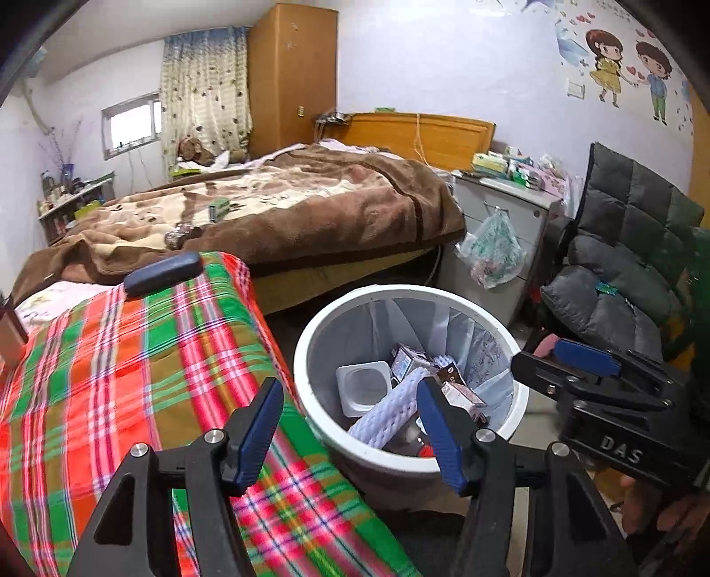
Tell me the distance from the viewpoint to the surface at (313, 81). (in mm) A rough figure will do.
1608
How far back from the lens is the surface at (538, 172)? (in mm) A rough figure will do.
840
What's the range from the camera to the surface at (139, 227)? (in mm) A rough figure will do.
732
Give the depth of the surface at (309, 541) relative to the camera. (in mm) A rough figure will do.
129
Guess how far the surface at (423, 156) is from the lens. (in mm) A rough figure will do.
1314
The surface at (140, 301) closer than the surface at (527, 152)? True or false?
true
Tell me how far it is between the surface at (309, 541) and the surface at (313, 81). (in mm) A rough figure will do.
2505
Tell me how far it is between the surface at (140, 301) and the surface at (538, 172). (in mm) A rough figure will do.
1345
